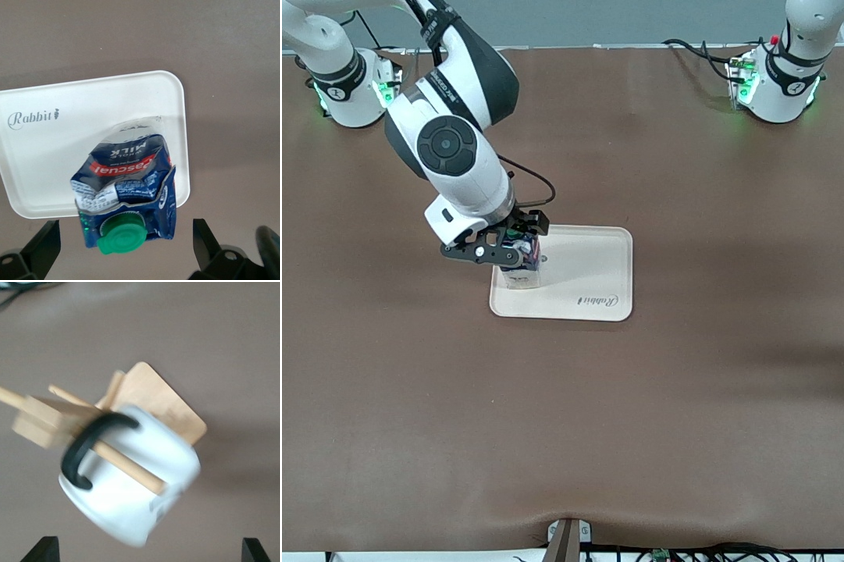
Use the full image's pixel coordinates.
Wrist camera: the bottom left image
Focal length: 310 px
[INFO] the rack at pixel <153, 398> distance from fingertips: 37.8 cm
